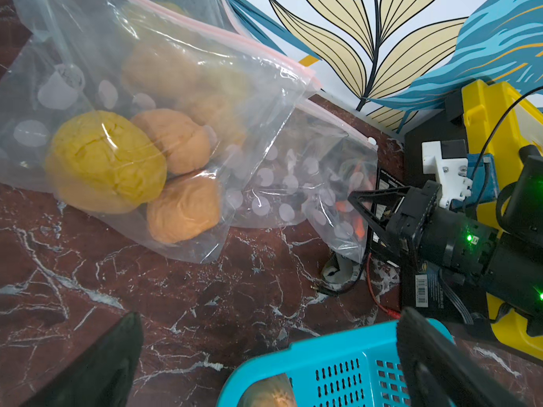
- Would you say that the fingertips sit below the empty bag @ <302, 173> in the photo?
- Yep
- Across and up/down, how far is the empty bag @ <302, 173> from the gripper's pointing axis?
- 0.050 metres to the right; 0.098 metres down
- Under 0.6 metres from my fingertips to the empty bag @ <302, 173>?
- Yep
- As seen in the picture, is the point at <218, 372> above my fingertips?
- Nope
